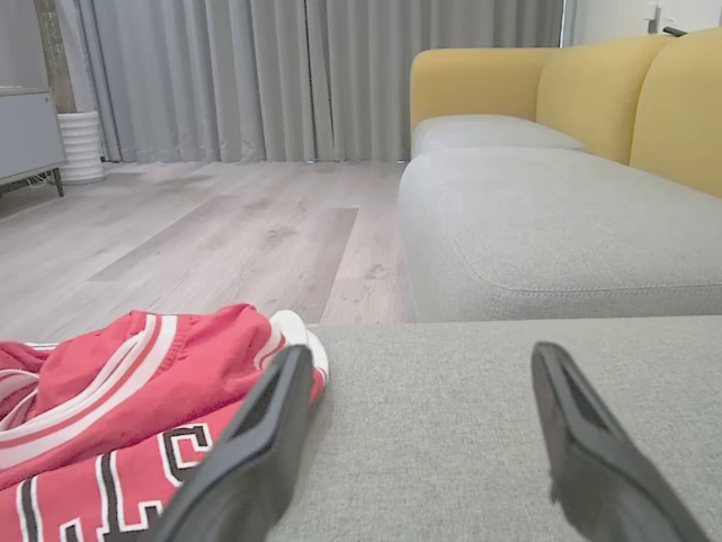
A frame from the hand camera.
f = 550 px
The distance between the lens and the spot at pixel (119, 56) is 3740 millimeters.
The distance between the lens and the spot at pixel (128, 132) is 3881 millimeters.
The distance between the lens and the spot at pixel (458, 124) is 2396 millimeters.
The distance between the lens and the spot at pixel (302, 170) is 3452 millimeters.
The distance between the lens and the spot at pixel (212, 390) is 273 millimeters.
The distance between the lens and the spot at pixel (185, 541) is 65 millimeters.
